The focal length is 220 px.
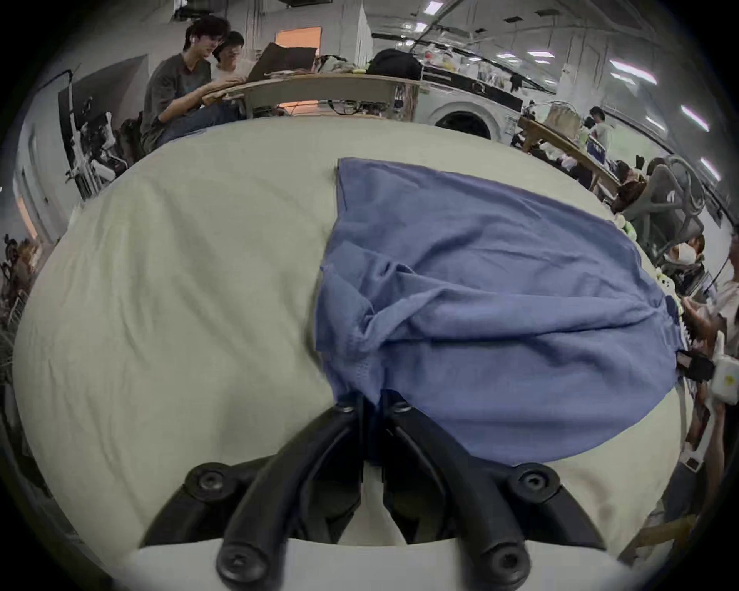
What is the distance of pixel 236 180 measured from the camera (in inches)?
8.35

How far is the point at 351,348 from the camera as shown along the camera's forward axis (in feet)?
0.42

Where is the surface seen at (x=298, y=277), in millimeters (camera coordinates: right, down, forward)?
(-45, -12, 133)

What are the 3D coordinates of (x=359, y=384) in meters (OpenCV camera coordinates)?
(-0.006, 0.052, 0.121)

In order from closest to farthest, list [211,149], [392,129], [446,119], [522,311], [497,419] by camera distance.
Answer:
1. [497,419]
2. [522,311]
3. [211,149]
4. [392,129]
5. [446,119]

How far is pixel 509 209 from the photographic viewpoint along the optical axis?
243 millimetres

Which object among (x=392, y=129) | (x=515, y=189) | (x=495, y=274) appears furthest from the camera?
(x=392, y=129)

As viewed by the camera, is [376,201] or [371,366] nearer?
[371,366]

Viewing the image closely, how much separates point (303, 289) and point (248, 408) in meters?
0.07

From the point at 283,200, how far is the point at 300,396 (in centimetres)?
17.2

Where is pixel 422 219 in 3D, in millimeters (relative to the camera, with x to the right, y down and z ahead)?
(53, -77, 209)

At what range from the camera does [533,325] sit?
142 millimetres

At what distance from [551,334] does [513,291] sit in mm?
51

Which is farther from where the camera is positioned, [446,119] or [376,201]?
[446,119]

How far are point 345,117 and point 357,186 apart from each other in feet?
2.03

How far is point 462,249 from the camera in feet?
0.66

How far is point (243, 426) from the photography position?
79 mm

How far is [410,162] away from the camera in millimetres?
281

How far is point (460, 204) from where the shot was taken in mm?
230

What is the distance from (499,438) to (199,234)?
282mm

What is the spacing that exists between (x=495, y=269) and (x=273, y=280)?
19.0 centimetres

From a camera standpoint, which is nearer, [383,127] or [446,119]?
[383,127]

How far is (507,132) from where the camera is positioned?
32.76 inches
